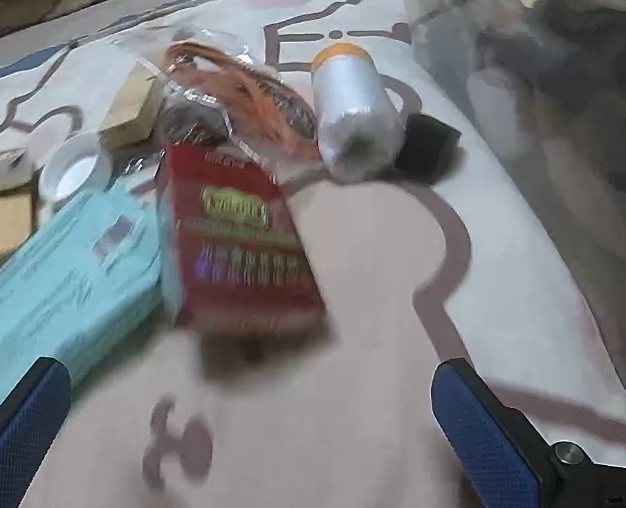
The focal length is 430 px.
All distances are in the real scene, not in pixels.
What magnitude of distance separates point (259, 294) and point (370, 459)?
0.229ft

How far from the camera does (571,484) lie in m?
0.062

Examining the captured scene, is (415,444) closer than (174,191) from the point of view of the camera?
Yes

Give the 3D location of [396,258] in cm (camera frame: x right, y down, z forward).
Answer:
(3.7, 0.2, 18.5)

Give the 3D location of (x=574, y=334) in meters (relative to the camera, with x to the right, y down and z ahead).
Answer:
(0.110, 0.033, 0.151)

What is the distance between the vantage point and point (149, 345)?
0.171 m

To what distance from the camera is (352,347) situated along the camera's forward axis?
0.161 m

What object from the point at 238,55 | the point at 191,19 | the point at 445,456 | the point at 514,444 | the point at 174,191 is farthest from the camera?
the point at 191,19

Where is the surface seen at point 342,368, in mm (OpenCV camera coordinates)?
(12, 43, 156)

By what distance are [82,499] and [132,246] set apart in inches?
4.38

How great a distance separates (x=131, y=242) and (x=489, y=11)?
201mm

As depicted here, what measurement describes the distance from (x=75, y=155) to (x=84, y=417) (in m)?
0.170

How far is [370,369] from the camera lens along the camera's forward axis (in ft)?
0.508

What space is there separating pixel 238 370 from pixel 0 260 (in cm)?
14.9

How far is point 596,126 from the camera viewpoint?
0.127m

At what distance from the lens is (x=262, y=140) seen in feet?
0.733

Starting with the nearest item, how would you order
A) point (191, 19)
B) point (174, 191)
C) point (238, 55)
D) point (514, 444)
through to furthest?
point (514, 444) → point (174, 191) → point (238, 55) → point (191, 19)

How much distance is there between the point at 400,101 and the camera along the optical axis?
0.252 meters

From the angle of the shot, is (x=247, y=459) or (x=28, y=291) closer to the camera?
(x=247, y=459)

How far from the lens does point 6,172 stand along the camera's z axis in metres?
0.224

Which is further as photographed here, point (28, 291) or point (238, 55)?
point (238, 55)

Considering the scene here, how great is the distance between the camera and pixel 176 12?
1.187ft

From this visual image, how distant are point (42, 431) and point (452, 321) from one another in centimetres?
14.6
